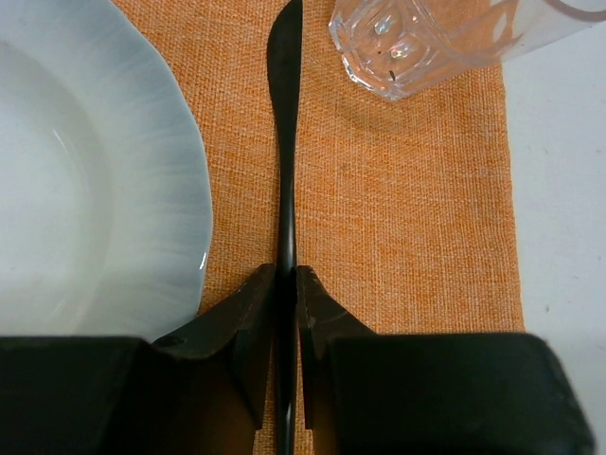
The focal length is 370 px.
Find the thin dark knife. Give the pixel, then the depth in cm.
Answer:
[285, 142], 15.6 cm

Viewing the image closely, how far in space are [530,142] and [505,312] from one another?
0.114m

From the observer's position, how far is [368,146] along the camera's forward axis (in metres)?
0.176

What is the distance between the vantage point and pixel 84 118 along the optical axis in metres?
0.115

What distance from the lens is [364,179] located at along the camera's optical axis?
172 mm

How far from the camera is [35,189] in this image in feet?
0.398

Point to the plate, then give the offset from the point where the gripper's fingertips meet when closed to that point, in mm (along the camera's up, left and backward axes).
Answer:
[143, 171], offset (35, 43, 39)

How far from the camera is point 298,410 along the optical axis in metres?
0.146

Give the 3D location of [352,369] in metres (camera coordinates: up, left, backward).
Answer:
(-0.013, -0.005, -0.035)

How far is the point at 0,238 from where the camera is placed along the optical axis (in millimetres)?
117

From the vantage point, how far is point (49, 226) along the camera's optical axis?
0.396ft

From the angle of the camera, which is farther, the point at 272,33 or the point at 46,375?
the point at 272,33

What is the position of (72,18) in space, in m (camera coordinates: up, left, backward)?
(0.065, 0.071, -0.112)

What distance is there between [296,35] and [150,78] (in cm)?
7.7

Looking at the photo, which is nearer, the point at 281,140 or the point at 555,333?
the point at 281,140

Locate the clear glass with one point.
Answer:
[407, 48]

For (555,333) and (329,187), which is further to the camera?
(555,333)

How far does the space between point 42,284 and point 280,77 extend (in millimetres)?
119

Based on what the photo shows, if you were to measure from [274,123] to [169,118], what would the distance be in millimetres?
56

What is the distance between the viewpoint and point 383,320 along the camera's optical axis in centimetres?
16.3
